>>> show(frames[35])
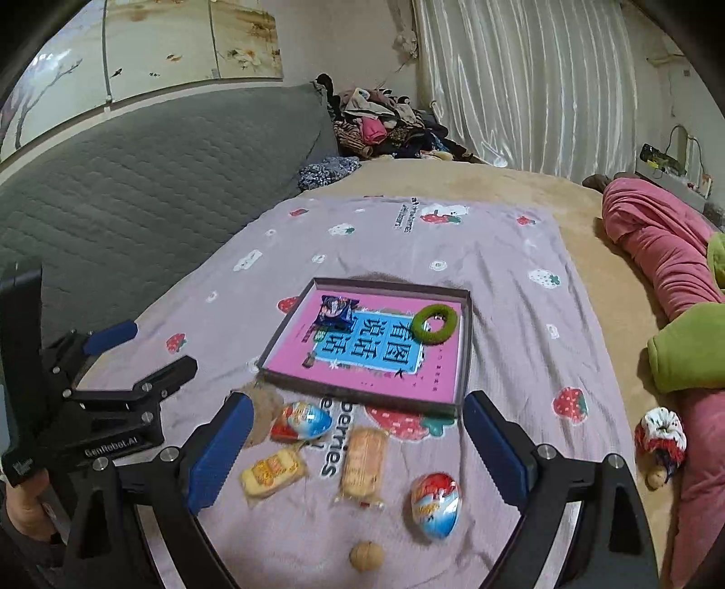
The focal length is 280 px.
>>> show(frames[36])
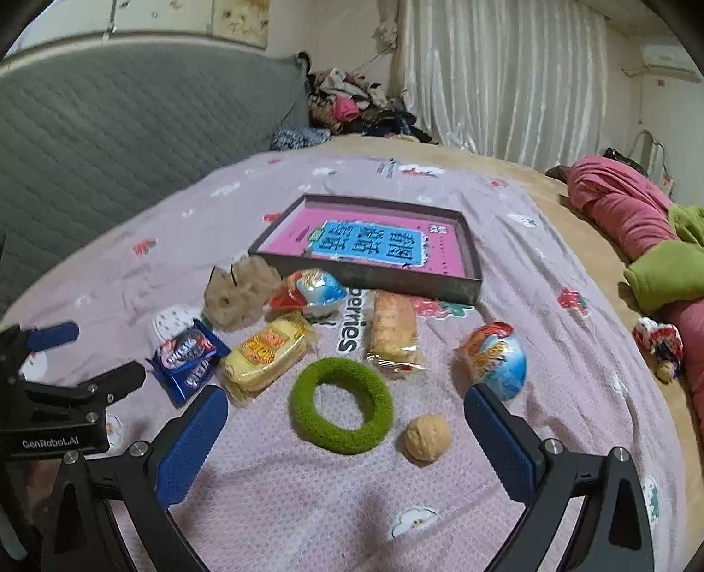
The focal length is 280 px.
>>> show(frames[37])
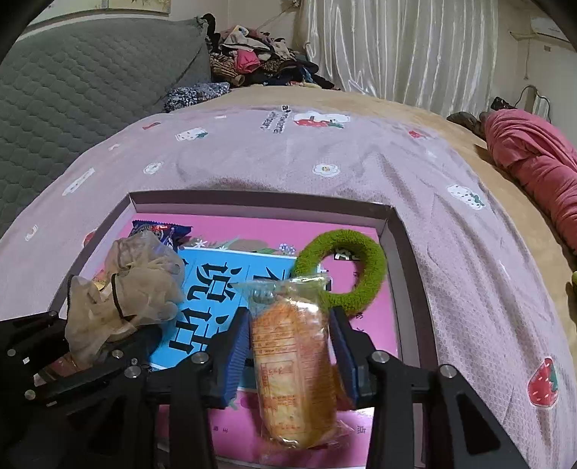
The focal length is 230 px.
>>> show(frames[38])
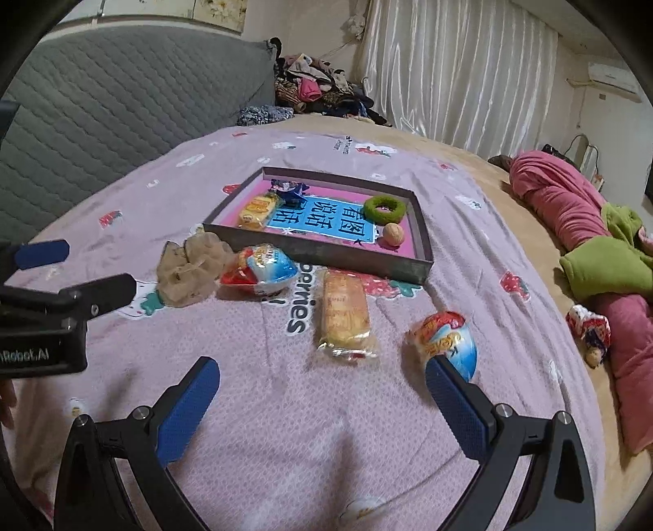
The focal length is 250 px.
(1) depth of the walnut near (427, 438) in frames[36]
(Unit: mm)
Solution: 160
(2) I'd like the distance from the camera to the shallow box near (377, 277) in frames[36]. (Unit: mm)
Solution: 340
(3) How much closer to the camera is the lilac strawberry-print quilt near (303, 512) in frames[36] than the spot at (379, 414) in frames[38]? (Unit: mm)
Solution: 37
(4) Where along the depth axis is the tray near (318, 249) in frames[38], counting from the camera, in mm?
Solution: 299
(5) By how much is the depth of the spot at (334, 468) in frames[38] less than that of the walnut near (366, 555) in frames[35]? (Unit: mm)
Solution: 57
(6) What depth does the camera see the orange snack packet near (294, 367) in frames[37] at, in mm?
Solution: 87
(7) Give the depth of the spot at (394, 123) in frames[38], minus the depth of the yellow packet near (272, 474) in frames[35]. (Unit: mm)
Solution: 1718
